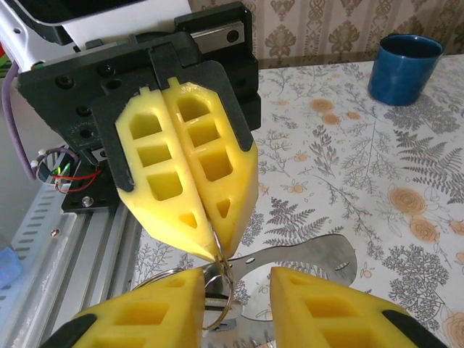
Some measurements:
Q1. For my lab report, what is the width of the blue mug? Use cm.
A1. 8.2

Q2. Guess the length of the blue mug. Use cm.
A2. 11.6

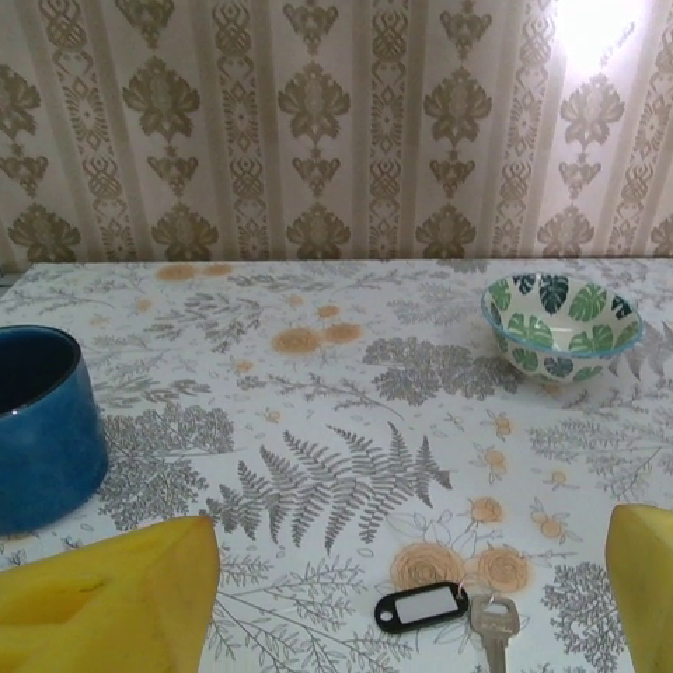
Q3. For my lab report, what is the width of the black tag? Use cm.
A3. 1.9

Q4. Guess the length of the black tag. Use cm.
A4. 4.7

